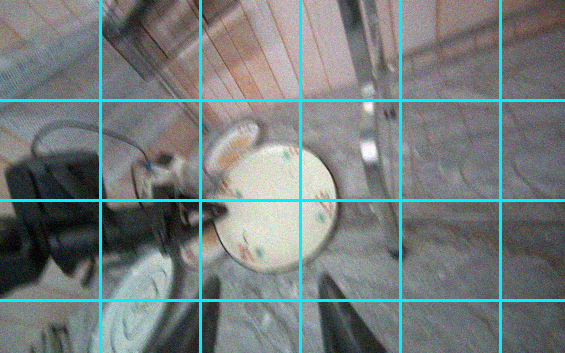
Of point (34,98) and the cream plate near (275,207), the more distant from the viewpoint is point (34,98).
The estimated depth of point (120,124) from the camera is 567 mm.
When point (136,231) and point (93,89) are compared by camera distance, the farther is point (93,89).
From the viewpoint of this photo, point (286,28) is 456 mm away.
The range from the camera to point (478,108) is 268 mm.
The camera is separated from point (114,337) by 357 mm.
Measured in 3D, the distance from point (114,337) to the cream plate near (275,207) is 369 mm.
